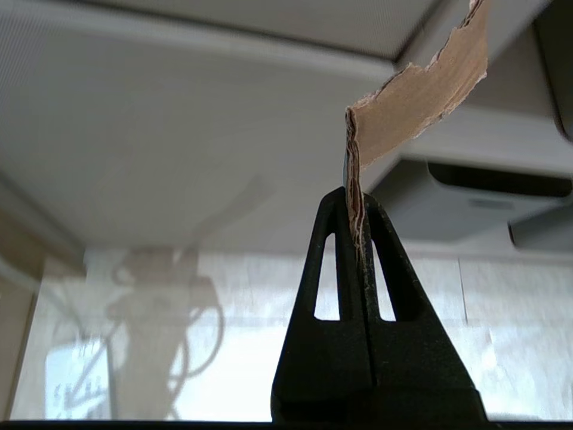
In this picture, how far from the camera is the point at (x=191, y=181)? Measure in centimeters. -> 43.9
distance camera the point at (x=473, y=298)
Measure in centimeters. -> 83.8
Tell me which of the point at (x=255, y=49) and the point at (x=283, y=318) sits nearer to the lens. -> point at (x=255, y=49)
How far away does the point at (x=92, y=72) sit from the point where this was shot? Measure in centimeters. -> 27.0
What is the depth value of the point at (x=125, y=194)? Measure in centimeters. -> 47.7
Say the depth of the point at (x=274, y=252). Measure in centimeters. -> 75.9
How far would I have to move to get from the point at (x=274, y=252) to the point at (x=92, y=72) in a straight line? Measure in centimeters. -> 52.7
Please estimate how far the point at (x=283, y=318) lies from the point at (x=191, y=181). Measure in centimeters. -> 40.9
